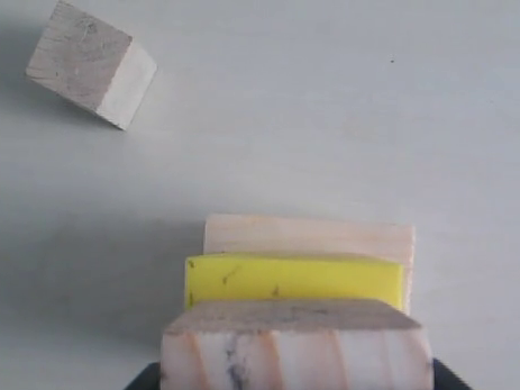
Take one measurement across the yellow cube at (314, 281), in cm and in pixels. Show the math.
Real size ≈ 5.9 cm
Edges: (185, 280), (402, 282)
Size in pixels = √((402 - 185)² + (282 - 280)²) = 217 px
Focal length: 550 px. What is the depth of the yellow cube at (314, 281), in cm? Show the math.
Distance from the camera = focal length × real size / size in pixels = 550 × 5.9 / 217 = 15.0 cm
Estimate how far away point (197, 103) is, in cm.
29.1
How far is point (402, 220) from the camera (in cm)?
28.6
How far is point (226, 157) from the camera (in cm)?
29.1
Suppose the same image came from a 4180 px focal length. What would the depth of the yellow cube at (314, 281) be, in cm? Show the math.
Distance from the camera = focal length × real size / size in pixels = 4180 × 5.9 / 217 = 113.6 cm
